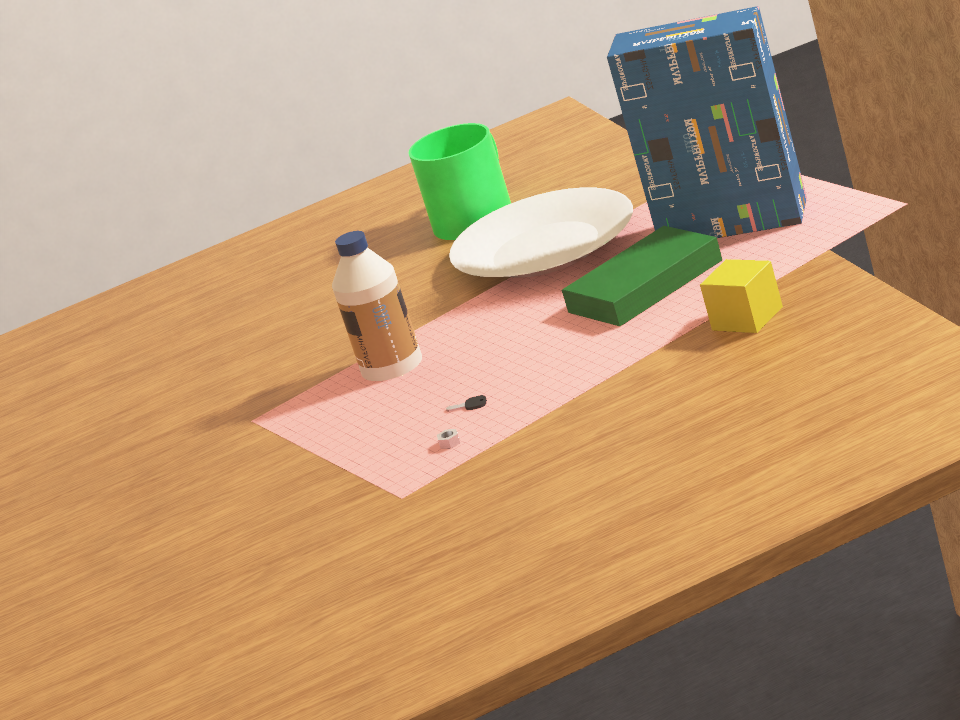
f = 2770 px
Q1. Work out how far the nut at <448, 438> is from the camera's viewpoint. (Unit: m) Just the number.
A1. 2.58

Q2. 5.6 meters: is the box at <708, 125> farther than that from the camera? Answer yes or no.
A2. No

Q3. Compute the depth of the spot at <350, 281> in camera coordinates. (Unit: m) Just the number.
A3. 2.72

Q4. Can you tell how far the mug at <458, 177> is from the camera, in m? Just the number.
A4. 2.99

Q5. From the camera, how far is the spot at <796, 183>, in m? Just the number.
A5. 2.82

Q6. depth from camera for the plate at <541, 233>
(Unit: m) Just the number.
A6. 2.96

